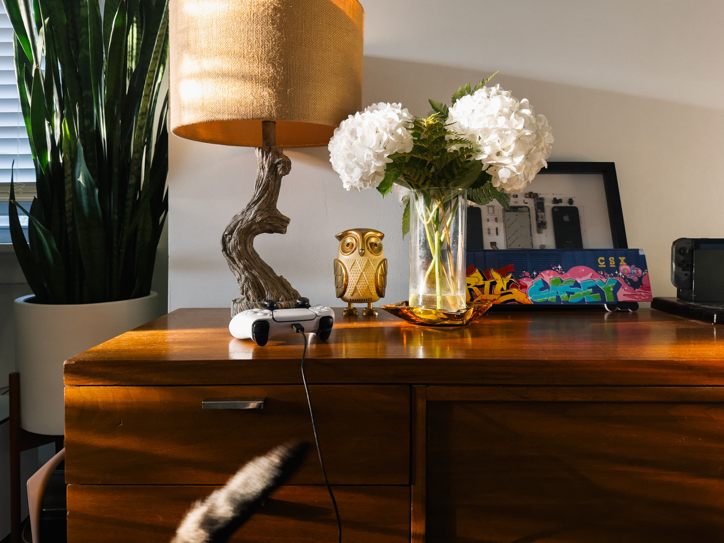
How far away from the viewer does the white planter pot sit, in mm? ~1165 mm
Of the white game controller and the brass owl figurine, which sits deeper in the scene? the brass owl figurine
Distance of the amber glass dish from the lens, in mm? ~958 mm
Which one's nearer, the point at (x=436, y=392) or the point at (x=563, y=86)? the point at (x=436, y=392)
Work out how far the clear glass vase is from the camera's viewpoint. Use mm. ~957 mm
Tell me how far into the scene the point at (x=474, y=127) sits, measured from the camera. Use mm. ~895 mm
